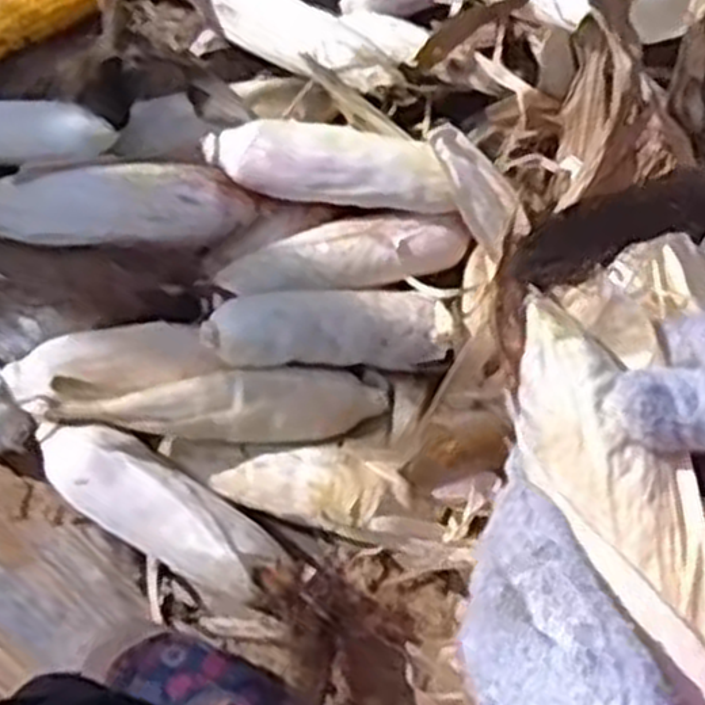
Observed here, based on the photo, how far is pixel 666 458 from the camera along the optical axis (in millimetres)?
383

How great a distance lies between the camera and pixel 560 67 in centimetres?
78.8

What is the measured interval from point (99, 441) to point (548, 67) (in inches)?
16.53

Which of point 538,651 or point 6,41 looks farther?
point 6,41

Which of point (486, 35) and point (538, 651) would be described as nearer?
point (538, 651)

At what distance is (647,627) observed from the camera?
374 mm

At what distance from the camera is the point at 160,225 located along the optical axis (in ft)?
2.645

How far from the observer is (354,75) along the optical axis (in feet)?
2.714

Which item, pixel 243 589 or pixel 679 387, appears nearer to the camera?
pixel 679 387

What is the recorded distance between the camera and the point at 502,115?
0.840 m

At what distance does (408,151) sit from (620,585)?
1.500ft

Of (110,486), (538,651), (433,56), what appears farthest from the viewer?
(433,56)

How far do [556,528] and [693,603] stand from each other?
53 mm

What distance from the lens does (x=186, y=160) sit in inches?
31.69

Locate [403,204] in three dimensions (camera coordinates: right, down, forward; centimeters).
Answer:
(3.8, -11.0, 79.6)

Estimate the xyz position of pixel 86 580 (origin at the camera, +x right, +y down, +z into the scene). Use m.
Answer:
(-0.185, 0.158, 0.791)

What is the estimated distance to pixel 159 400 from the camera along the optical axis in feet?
2.413

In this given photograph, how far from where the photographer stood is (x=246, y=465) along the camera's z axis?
2.537 feet

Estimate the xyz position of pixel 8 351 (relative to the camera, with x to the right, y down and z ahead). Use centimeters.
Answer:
(-25.5, -0.2, 83.4)

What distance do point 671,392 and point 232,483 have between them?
45.1 centimetres

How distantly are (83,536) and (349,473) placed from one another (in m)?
0.200

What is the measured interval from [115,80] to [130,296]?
162 millimetres

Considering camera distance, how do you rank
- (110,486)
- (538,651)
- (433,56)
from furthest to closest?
(433,56) > (110,486) > (538,651)
